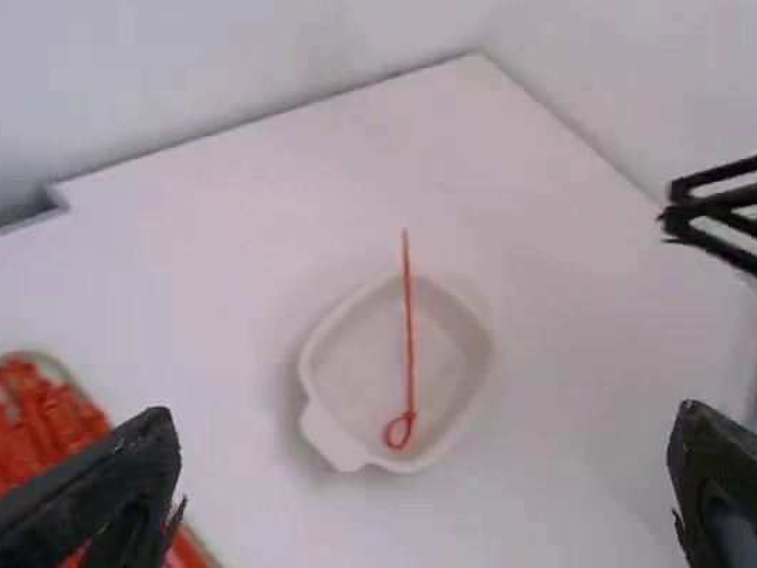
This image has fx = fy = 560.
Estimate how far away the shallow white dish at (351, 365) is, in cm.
46.5
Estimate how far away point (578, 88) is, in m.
0.976
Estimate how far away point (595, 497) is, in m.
0.522
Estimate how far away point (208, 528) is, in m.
0.372
